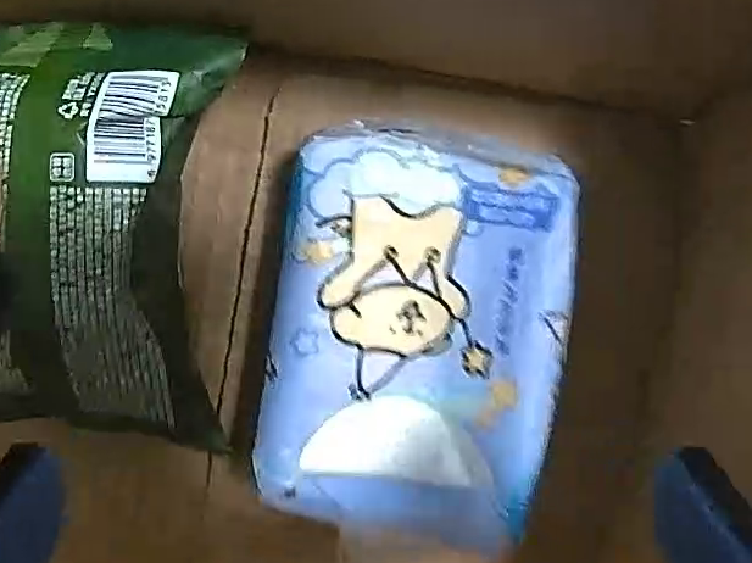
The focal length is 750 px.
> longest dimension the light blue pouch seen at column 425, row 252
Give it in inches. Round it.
4 inches
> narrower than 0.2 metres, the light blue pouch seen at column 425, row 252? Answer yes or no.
Yes
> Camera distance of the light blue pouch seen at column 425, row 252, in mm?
172 millimetres
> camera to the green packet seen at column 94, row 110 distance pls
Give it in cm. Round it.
16 centimetres
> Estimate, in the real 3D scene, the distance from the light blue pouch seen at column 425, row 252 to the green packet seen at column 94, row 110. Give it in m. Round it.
0.08 metres
